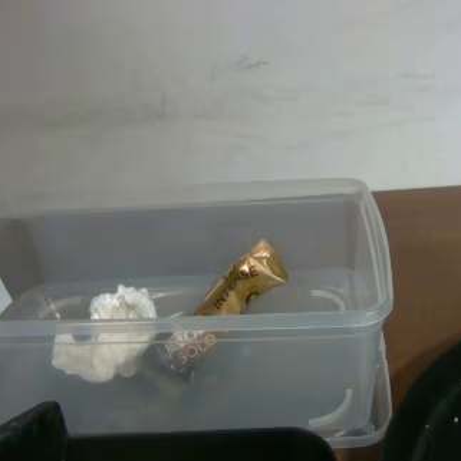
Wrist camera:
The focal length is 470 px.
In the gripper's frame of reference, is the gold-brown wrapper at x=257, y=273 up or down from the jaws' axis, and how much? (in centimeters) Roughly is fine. 11 cm down
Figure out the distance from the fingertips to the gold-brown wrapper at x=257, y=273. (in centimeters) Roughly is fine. Roughly 30 cm
